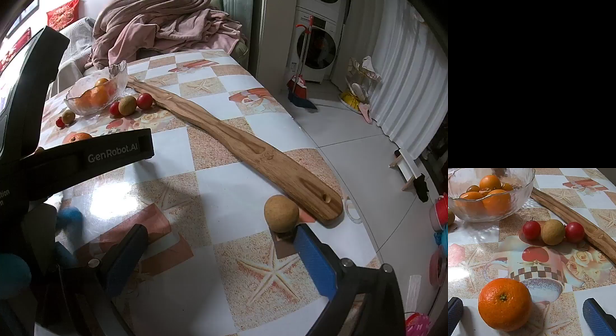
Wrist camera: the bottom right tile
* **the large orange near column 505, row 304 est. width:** 36 millimeters
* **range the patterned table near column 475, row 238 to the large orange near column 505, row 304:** 100 millimeters
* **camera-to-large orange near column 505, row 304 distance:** 83 millimeters
